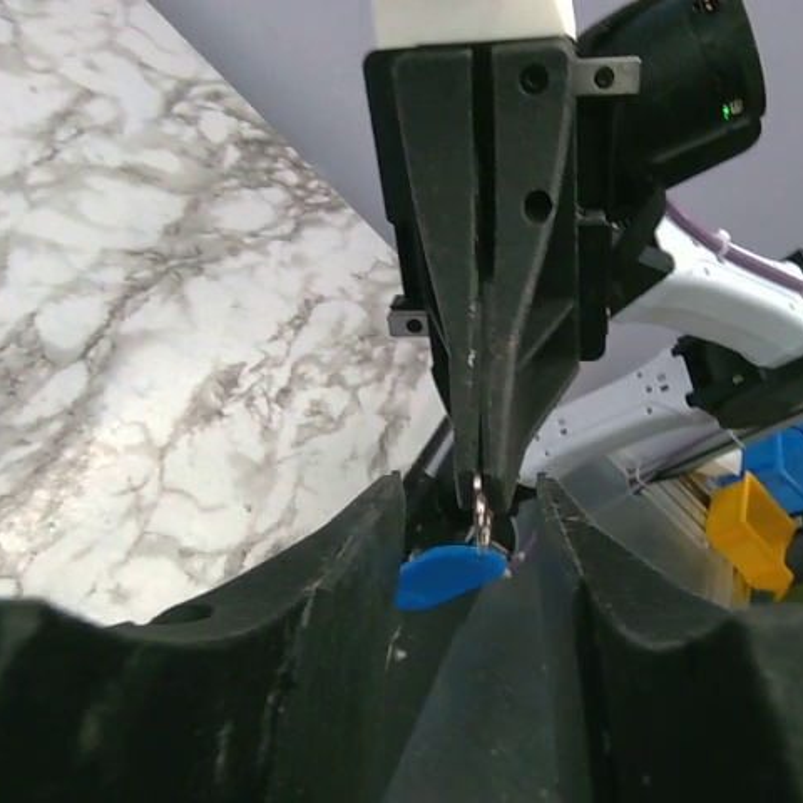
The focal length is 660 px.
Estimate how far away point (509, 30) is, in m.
0.178
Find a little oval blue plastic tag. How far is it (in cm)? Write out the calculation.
Position in the image: (445, 572)
Endpoints: (436, 548), (457, 596)
Apparent size = √((457 − 436)² + (596 − 548)²) = 52 px
True size ≈ 1.4 cm
Distance = focal length × true size ÷ apparent size = 660 × 1.4 ÷ 52 = 17.8 cm
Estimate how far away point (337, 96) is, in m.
0.821
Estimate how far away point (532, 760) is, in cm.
69.3
